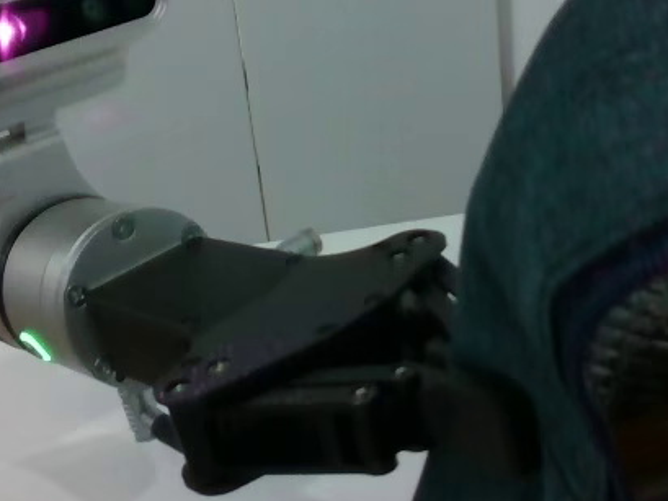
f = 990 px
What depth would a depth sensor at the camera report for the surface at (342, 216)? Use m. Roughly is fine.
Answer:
Maybe 1.5 m.
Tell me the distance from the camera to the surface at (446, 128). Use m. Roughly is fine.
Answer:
I'd estimate 1.4 m.
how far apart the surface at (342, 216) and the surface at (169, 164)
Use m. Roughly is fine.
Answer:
Around 0.3 m, point to point.
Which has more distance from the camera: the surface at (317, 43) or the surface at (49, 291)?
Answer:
The surface at (317, 43) is the farther one.
